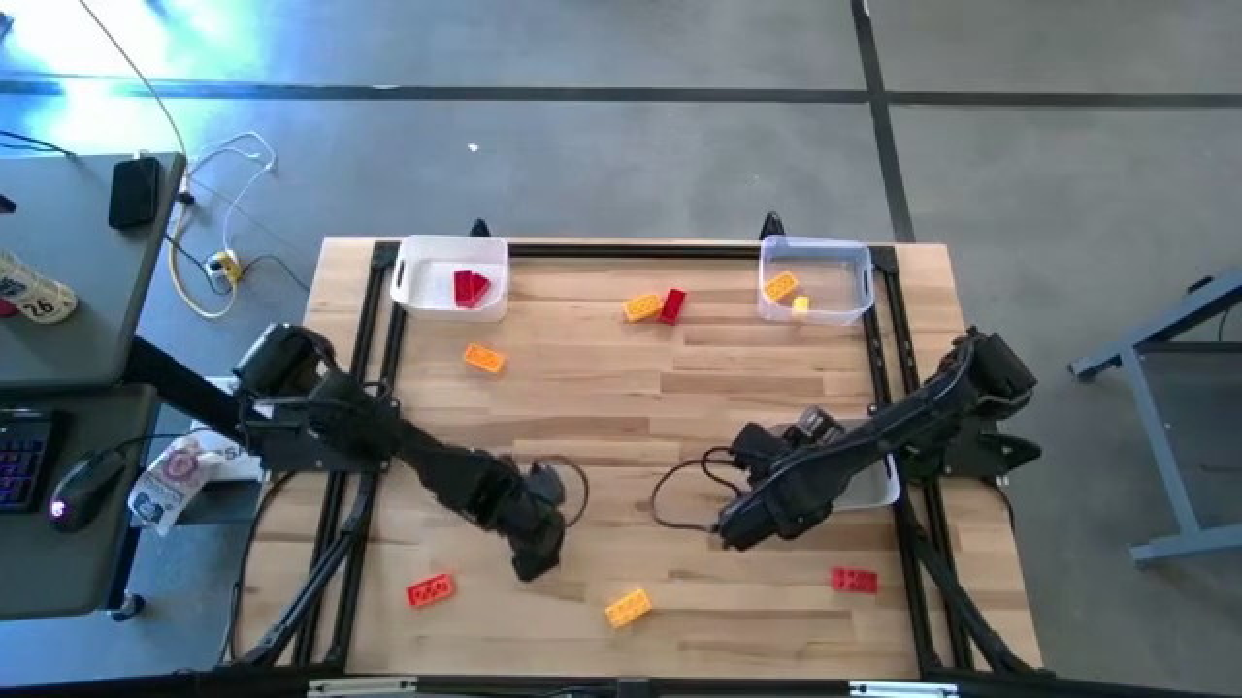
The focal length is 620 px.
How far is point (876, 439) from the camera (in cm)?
64.1
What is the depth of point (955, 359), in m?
0.659
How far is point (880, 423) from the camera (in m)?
0.643
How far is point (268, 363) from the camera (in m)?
0.661
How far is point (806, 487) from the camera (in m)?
0.645
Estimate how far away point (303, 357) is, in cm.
68.3
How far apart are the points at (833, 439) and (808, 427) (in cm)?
3.6
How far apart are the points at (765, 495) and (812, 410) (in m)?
0.167
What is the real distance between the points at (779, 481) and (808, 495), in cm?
3.3
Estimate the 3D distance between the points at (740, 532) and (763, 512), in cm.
3.5
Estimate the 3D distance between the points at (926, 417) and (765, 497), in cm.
19.2
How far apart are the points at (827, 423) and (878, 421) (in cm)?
16.6
